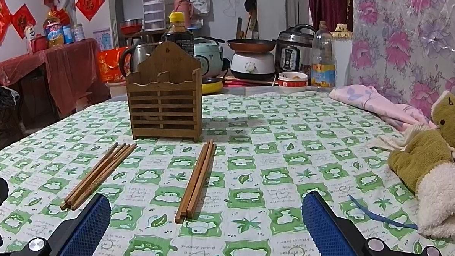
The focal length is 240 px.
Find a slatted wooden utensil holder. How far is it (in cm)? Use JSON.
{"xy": [164, 88], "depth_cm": 44.3}
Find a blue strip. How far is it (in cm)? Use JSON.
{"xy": [373, 215], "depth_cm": 21.5}
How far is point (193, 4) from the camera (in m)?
2.322
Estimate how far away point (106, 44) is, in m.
2.415
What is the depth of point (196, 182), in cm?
31.5
